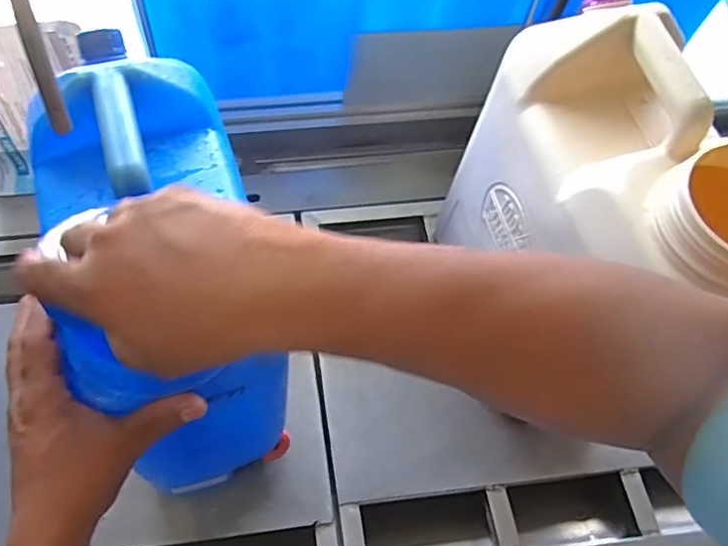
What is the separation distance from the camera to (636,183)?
48.1 centimetres

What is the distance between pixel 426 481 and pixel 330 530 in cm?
14.5

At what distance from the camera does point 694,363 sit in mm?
263

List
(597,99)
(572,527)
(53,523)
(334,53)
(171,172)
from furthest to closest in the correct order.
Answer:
(334,53)
(572,527)
(597,99)
(171,172)
(53,523)

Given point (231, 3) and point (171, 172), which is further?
point (231, 3)

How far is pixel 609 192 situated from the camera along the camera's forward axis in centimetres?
48.8

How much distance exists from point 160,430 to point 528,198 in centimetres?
39.4

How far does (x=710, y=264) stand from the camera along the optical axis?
43.1 cm

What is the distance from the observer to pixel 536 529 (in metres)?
0.807

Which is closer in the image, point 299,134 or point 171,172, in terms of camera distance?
point 171,172

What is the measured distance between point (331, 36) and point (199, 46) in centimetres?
19.9

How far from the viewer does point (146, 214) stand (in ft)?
0.836

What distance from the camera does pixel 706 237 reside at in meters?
0.425

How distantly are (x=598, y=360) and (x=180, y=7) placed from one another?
731mm

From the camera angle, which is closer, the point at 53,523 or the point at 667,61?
the point at 53,523

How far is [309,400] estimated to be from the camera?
2.449 ft

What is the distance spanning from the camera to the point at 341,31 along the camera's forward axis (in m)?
0.879

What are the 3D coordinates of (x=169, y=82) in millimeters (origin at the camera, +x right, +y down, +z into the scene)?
(-161, -155, 461)

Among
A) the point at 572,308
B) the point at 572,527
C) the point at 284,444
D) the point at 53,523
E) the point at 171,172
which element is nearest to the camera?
the point at 572,308

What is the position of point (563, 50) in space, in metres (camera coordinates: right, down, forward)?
(0.180, -0.205, 0.550)

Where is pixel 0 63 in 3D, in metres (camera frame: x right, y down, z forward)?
(-0.489, -0.282, 0.736)

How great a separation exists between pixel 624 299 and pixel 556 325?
0.029 m

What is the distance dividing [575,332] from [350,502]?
53.2cm
